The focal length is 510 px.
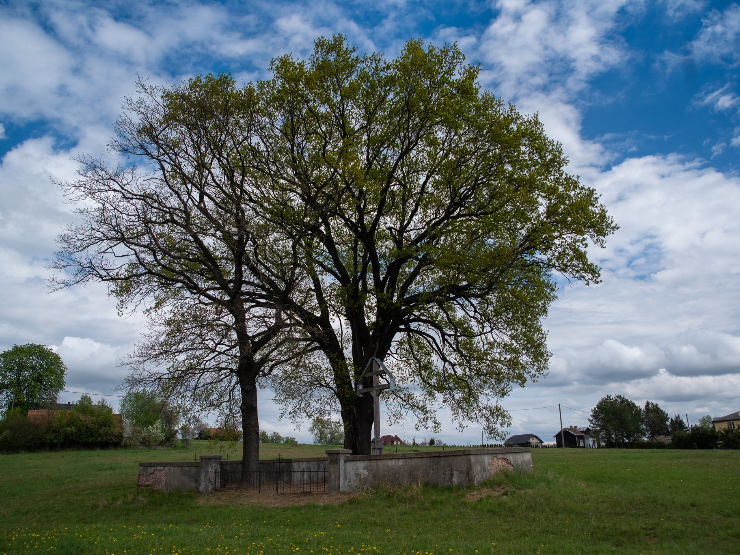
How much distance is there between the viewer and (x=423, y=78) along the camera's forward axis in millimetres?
17795

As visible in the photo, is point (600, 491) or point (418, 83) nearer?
point (600, 491)

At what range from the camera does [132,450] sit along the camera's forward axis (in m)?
46.1

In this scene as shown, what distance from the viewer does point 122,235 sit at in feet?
53.3

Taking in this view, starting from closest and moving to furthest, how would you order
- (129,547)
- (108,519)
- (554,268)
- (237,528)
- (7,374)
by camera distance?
(129,547) < (237,528) < (108,519) < (554,268) < (7,374)

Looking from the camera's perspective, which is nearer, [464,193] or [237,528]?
[237,528]

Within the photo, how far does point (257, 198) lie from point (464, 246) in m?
7.53

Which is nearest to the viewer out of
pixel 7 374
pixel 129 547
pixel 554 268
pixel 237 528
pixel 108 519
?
pixel 129 547

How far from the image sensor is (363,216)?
18.5 metres

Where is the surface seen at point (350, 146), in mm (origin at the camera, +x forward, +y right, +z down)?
(17931, -667, -4562)

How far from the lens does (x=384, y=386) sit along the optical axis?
51.6 feet

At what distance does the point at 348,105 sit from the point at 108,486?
16.7m

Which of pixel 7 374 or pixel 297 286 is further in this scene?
pixel 7 374

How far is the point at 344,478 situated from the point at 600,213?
444 inches

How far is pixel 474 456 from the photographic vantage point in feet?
43.5

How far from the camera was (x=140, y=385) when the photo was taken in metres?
15.8

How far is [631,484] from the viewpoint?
46.0 feet

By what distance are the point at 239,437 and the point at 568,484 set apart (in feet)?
35.1

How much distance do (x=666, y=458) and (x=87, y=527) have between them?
989 inches

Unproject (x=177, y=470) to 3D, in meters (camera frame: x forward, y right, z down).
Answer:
(16.42, -6.17, 6.18)

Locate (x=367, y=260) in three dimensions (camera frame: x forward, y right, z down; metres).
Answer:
(19.44, -0.08, -0.65)

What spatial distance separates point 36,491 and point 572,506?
61.0ft

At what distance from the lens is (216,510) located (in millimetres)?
13438
